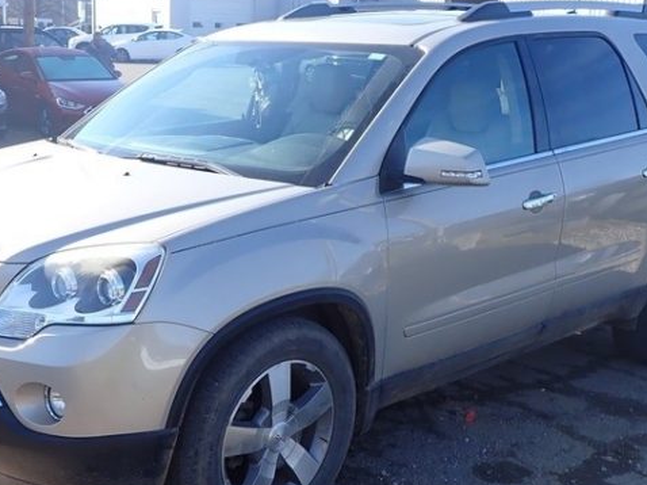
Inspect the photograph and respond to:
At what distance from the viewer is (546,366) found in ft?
19.4

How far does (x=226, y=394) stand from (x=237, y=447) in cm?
25

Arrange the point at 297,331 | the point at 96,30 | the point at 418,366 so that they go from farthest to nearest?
the point at 96,30 > the point at 418,366 > the point at 297,331

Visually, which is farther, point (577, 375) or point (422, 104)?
point (577, 375)

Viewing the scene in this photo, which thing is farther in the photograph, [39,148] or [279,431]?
[39,148]

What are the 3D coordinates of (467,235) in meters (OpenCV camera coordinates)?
(0.59, -0.03, 4.26)

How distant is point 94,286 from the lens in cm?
315

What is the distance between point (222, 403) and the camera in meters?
3.34

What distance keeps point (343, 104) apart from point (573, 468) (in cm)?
190

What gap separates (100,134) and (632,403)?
307cm

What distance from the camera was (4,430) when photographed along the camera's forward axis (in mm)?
3077

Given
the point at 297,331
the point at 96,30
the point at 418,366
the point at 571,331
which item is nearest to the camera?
the point at 297,331

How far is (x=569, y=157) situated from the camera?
4.87 metres

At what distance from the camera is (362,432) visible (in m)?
4.19

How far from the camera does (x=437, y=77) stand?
14.0ft

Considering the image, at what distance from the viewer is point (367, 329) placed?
3880 mm

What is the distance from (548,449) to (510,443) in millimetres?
169

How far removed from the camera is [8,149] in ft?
15.8

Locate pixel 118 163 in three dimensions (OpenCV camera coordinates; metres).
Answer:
(-0.87, -0.34, 4.17)

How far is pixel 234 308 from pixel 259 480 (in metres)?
0.70

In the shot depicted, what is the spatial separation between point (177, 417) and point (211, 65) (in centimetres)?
217

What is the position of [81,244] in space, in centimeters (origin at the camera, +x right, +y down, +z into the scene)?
(-80, 0, 323)
